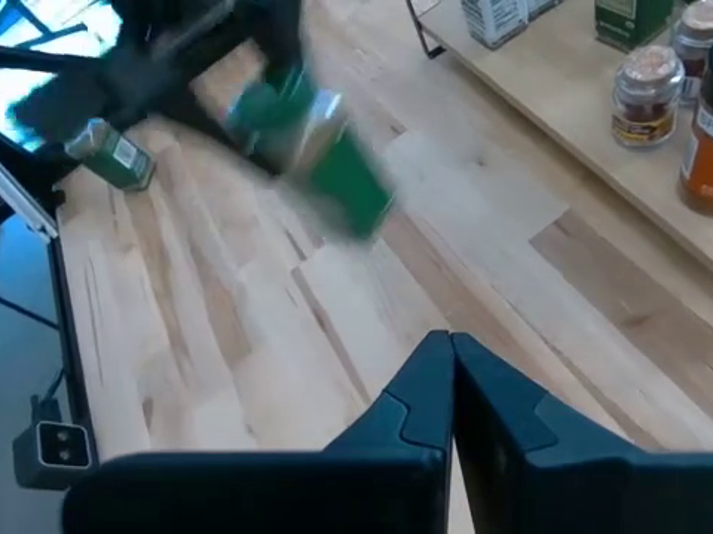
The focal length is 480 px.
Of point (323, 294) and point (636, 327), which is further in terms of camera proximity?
point (323, 294)

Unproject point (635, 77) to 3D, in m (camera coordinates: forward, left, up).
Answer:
(0.275, -0.169, 0.115)

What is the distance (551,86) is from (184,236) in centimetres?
39.7

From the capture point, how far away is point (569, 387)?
304 mm

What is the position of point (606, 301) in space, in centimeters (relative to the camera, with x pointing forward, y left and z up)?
(31.9, -17.5, -2.4)

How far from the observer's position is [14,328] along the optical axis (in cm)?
188.0

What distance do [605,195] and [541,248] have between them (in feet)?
0.216

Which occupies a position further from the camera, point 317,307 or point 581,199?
point 317,307

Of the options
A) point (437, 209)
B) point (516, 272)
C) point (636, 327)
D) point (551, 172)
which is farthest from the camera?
point (437, 209)

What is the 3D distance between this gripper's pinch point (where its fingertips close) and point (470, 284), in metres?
0.272

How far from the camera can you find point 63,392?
50.5 centimetres

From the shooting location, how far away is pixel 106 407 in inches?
18.55

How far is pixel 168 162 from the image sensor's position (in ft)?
2.037

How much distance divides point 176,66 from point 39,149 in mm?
585

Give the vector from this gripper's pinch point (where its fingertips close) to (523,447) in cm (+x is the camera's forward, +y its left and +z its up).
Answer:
(-5.0, 0.1, -0.3)

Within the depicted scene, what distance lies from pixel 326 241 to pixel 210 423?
0.185 m

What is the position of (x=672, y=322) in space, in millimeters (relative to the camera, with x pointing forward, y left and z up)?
(295, -207, -37)

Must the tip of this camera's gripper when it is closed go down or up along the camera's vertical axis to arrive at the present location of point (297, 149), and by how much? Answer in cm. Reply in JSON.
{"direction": "up", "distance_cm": 7.8}

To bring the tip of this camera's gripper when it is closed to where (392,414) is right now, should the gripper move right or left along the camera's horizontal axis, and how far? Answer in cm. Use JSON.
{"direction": "left", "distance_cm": 1.7}

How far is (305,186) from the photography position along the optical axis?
10.28 inches

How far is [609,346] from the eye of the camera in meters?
0.305

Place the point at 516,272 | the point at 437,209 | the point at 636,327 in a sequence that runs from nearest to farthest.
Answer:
1. the point at 636,327
2. the point at 516,272
3. the point at 437,209

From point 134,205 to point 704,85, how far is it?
1.920 ft

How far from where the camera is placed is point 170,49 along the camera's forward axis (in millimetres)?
224

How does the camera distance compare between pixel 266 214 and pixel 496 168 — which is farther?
pixel 266 214

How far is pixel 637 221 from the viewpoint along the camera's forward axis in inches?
13.15

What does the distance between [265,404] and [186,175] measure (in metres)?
0.318
